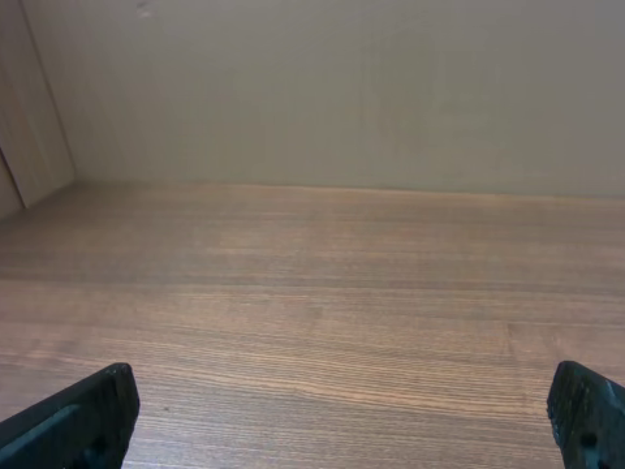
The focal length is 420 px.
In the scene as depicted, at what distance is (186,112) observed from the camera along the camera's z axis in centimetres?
65.4

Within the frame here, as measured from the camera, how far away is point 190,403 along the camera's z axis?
1.030 ft

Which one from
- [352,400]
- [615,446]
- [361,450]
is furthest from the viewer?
[352,400]

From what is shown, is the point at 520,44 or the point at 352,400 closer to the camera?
the point at 352,400

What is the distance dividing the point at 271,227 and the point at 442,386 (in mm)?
307

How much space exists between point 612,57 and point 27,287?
72.0 centimetres

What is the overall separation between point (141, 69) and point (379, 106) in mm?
354

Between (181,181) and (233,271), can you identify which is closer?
(233,271)

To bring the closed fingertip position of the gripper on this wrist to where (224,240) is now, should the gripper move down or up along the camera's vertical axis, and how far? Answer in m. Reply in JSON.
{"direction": "up", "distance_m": 0.027}

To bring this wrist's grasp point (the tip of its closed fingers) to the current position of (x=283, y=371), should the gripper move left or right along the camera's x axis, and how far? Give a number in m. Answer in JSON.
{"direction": "left", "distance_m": 0.029}

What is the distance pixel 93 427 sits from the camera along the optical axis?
83 millimetres

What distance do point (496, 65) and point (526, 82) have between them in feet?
0.148

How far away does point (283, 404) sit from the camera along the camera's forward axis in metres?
0.306

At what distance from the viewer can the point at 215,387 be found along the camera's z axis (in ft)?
1.068

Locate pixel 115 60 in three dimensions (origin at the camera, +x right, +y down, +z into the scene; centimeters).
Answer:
(-28.8, -25.5, 64.0)

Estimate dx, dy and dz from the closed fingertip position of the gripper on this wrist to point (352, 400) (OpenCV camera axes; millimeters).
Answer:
(22, 85, 207)

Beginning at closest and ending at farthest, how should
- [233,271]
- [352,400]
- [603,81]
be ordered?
[352,400] → [233,271] → [603,81]

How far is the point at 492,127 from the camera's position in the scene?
559 mm

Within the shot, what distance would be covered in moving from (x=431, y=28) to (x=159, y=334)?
468 mm

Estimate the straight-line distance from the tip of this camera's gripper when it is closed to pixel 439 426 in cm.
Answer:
22.0

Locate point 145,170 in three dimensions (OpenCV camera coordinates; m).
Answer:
(-0.276, -0.107, 0.722)

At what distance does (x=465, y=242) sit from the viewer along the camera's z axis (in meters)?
0.478

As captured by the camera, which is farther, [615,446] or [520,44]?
[520,44]

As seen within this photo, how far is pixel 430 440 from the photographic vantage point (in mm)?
268

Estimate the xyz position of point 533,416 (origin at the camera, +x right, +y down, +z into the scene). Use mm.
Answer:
(151, 125, 276)

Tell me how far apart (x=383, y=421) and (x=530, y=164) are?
0.448m

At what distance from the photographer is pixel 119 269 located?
0.488 meters
